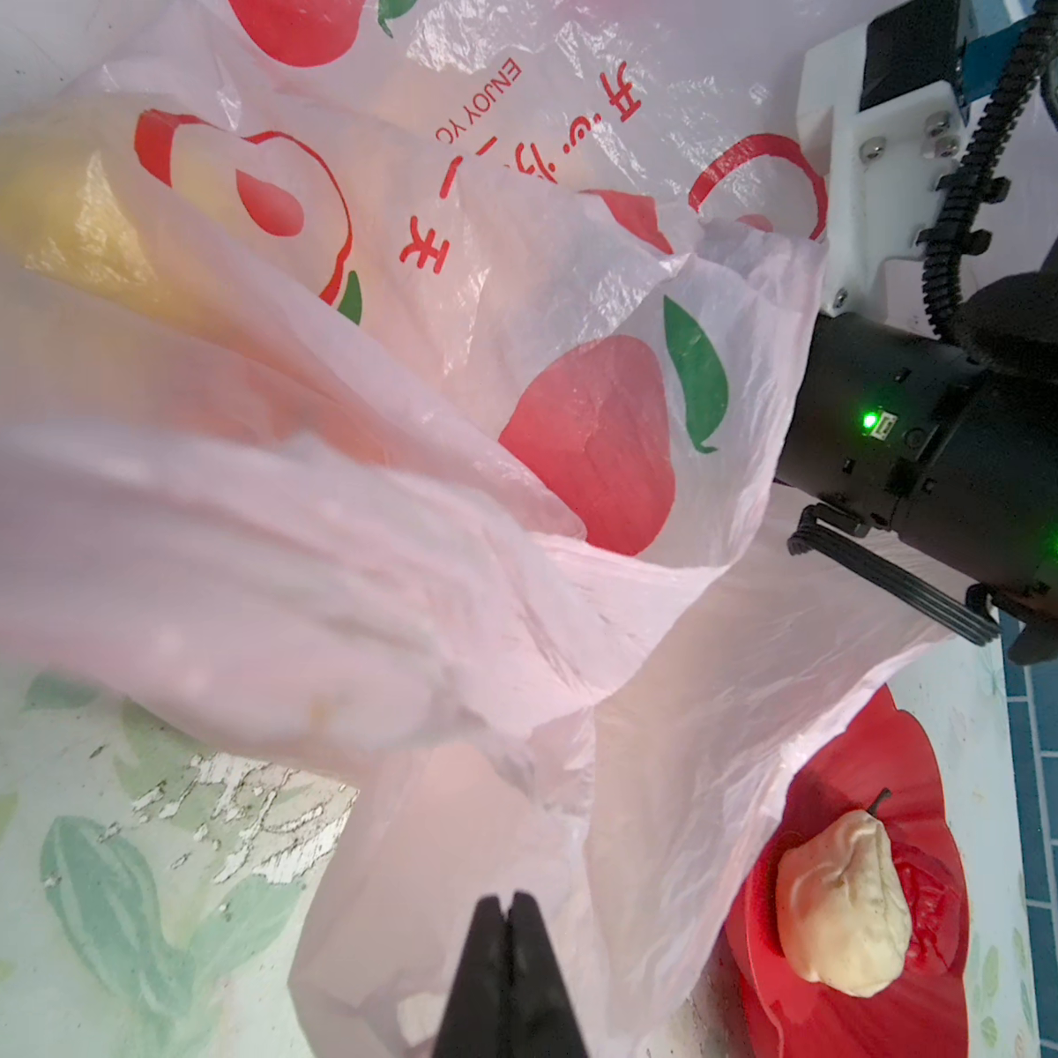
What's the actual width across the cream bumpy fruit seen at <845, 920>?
Around 2.7 in
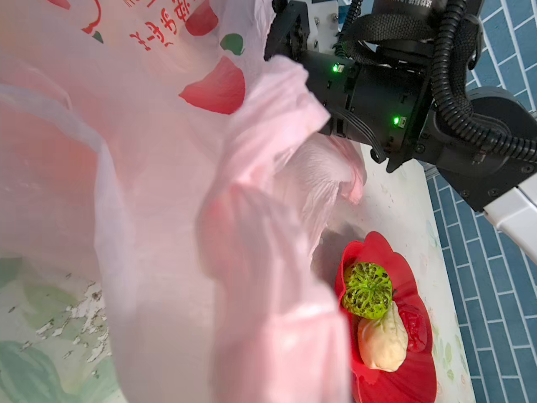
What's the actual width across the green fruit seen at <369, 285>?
Around 2.3 in
